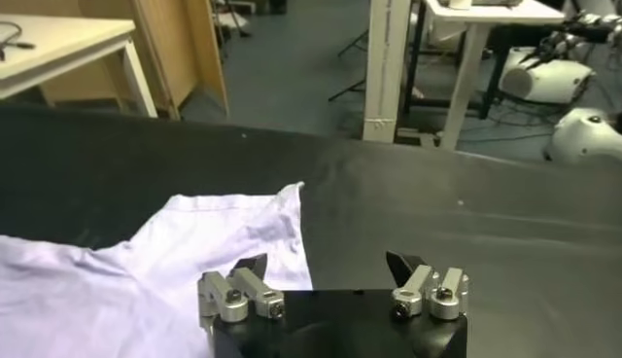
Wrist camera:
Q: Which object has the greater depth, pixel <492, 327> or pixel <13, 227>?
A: Pixel <13, 227>
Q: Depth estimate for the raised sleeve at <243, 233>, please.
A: 0.308 m
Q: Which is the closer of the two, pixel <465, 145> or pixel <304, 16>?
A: Pixel <465, 145>
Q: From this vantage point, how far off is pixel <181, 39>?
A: 2.055 m
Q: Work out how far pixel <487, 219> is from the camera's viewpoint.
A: 0.319 m
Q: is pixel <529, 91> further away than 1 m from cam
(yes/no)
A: Yes
